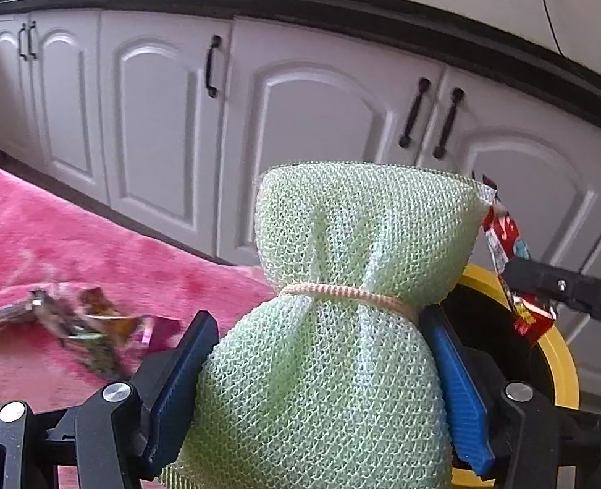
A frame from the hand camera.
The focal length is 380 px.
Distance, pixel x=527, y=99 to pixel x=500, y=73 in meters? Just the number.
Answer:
0.064
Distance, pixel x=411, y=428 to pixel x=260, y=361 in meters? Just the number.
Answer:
0.041
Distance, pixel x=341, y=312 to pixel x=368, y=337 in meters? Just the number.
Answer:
0.010
